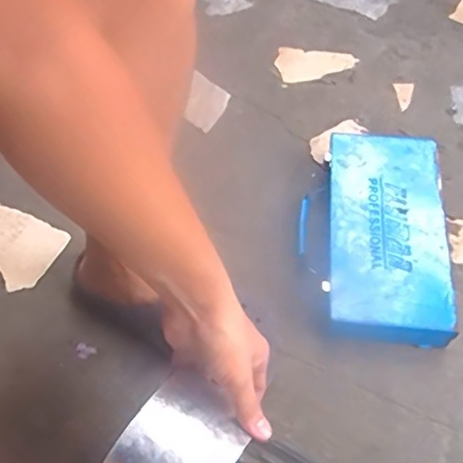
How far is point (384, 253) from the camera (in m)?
0.75
